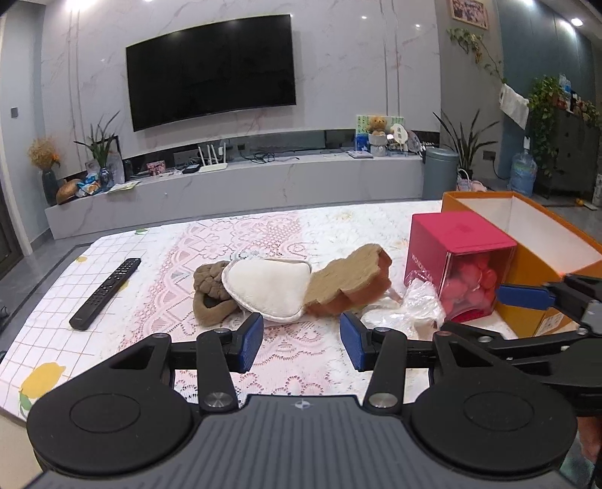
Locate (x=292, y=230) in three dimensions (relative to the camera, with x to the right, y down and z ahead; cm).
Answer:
(-2.0, -4.8, 62.4)

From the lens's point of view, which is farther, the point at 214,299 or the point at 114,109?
the point at 114,109

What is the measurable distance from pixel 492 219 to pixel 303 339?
46.7 cm

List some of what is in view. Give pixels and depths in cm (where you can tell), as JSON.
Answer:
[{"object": "tan biscuit-shaped plush", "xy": [350, 280], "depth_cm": 32.8}, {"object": "white plush cushion", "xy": [269, 288], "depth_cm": 36.8}, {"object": "pink lace tablecloth", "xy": [211, 248]}]

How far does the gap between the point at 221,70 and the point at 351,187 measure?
118.2 centimetres

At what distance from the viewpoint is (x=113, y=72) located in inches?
54.88

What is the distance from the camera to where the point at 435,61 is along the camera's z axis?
5.329 feet

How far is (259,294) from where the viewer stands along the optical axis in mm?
352

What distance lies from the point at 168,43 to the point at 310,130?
1219 mm

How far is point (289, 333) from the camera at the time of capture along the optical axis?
1.172 ft

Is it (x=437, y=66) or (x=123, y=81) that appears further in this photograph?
(x=437, y=66)

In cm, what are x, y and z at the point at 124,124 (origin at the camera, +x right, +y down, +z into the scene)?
(-130.6, -94.4, 161.7)

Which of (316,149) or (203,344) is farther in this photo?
(316,149)

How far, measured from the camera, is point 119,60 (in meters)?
1.356

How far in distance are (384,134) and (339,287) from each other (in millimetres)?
1780

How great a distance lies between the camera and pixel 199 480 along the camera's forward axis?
0.034 m

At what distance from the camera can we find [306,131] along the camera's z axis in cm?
187.8

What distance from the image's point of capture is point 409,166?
70.69 inches
